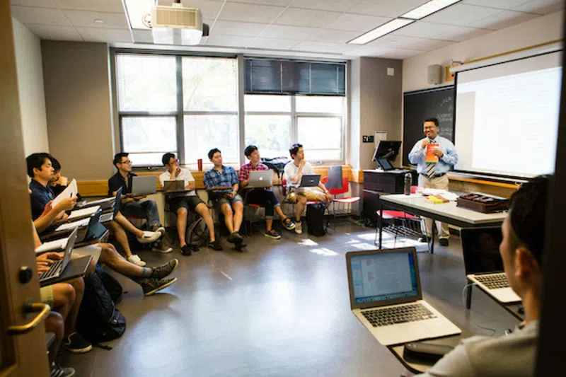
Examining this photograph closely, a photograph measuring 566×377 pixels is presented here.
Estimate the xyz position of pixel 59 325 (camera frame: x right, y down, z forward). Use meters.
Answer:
(-1.21, 0.74, 1.97)

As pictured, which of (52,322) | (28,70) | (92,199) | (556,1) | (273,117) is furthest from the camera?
(273,117)

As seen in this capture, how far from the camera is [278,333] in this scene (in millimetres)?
2736

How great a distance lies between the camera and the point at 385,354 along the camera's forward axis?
2.44 m

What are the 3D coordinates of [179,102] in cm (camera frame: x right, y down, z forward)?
(-166, -138, 586)

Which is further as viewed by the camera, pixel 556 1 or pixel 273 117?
pixel 273 117

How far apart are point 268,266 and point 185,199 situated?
5.79 feet

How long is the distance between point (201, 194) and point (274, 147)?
5.02 feet

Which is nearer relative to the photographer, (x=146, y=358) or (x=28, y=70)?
(x=146, y=358)

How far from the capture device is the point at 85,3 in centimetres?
369

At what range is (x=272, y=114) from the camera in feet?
21.0

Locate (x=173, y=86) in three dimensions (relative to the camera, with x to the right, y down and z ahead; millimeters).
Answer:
(-1744, -1626, 5836)

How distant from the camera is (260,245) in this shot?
5113mm

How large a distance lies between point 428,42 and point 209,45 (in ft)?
10.6

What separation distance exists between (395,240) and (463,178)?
1325 millimetres

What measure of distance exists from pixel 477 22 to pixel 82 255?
4.83m

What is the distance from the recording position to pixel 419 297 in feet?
5.47

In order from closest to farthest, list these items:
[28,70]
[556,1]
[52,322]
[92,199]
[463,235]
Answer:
[52,322] < [463,235] < [556,1] < [28,70] < [92,199]

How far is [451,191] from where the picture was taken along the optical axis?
214 inches

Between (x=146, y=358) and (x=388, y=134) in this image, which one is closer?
(x=146, y=358)

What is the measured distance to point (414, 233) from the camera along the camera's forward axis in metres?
5.41

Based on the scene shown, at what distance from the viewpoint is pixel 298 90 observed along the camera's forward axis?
6.43 m

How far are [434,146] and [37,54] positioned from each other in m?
5.35
